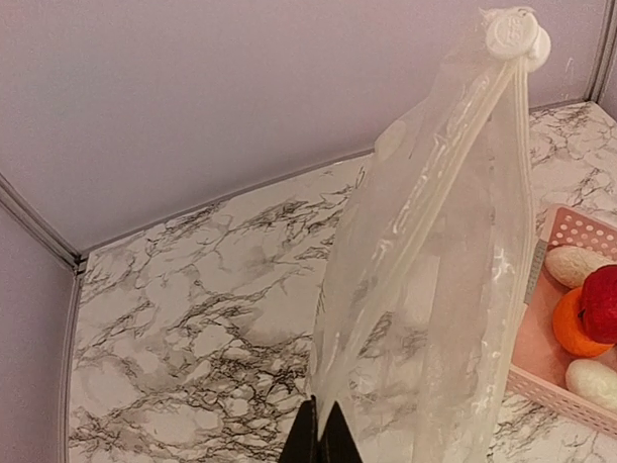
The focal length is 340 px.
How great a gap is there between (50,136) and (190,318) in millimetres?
369

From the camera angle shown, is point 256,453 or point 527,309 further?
point 527,309

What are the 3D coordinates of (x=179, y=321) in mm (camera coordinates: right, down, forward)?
(-179, 124, 438)

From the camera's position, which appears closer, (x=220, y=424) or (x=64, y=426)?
(x=220, y=424)

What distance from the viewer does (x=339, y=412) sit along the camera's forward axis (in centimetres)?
8.2

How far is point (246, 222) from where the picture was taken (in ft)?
1.709

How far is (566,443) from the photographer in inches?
9.26

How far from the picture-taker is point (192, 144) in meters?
0.506

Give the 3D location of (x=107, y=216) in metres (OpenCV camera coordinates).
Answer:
(-0.377, -0.029, 0.564)

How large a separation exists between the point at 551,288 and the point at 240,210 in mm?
463

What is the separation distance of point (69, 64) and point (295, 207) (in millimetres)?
405

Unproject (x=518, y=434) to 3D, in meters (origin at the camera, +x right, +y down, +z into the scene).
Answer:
(0.214, 0.207, 0.260)

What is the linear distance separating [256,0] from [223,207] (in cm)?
32.5

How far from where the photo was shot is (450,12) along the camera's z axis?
411 millimetres

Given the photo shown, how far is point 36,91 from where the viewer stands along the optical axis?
0.367 meters

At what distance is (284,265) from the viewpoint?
1.496 feet

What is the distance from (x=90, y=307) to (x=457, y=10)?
75.9 centimetres

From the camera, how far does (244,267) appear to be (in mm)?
470

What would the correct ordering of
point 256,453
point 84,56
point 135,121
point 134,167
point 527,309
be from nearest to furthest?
point 256,453 < point 527,309 < point 84,56 < point 135,121 < point 134,167

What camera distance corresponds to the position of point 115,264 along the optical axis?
536 mm

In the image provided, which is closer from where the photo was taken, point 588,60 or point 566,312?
point 566,312

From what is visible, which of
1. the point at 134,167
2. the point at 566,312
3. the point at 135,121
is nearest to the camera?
the point at 566,312

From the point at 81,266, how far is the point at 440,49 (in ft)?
2.507
